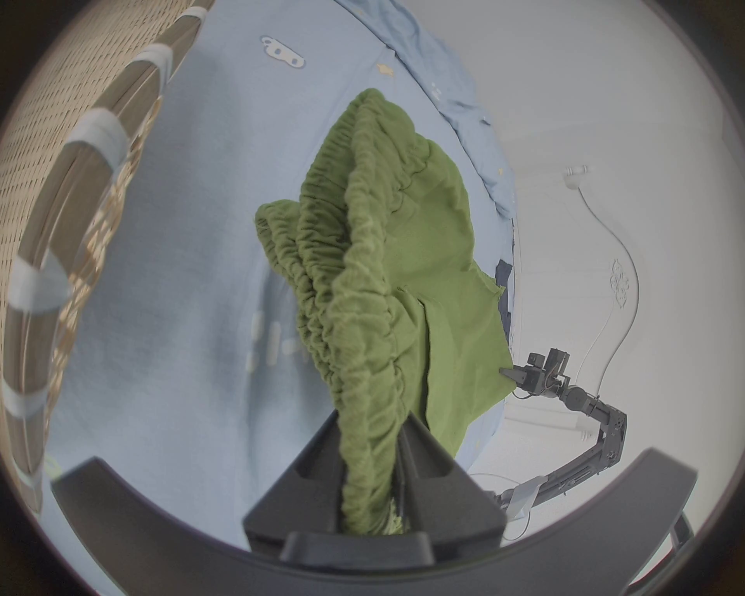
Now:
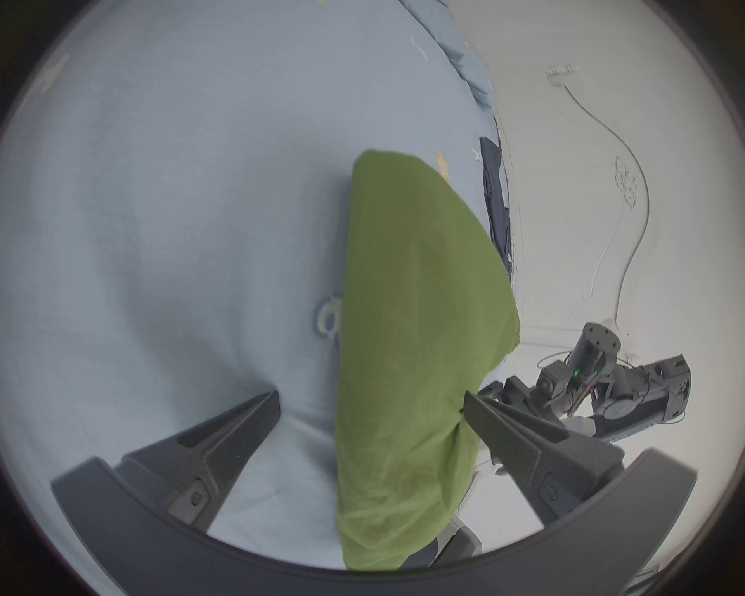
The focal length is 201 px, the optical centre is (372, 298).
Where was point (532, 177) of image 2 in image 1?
[536, 277]
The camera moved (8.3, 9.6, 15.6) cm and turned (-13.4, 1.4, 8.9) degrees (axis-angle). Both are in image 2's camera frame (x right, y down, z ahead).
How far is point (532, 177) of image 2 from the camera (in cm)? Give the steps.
In image 1: (536, 277)
Lens distortion: too large to triangulate
Depth by eye ≈ 64.2 cm
